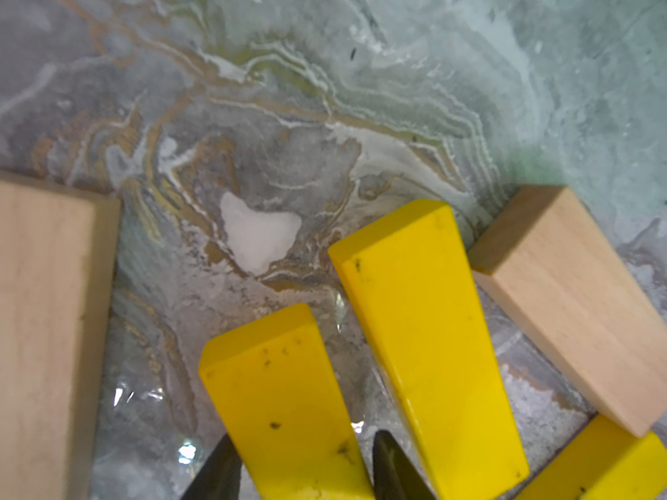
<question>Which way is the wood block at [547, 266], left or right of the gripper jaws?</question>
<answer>Looks like right.</answer>
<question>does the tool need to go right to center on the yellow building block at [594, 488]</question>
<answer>yes</answer>
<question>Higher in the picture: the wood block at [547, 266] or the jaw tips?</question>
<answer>The wood block at [547, 266] is higher in the picture.</answer>
